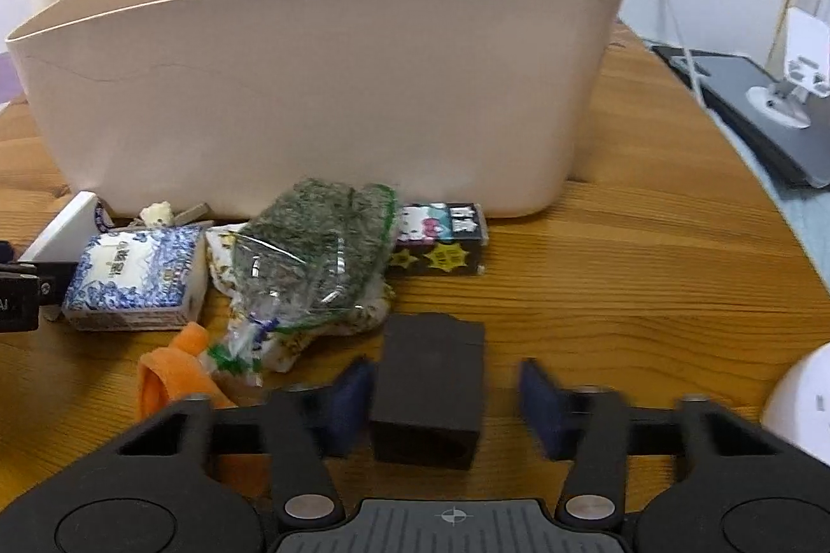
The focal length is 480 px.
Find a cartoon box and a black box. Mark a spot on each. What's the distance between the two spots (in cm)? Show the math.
Cartoon box: pixel (439, 238), depth ≈ 18.9 cm
Black box: pixel (428, 393), depth ≈ 13.1 cm
Offset in the image plane ≈ 4.6 cm
Depth offset = 18.9 − 13.1 = 5.8 cm
Distance = √(offset in the image plane² + depth offset²) = √(4.6² + 5.8²) = 7.4 cm
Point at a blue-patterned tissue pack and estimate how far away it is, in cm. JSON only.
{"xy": [138, 279], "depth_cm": 16.1}
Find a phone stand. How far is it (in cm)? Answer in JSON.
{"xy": [799, 72], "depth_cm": 41.8}
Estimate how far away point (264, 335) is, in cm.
14.0
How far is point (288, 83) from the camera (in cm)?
16.0
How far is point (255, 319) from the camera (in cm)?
14.1
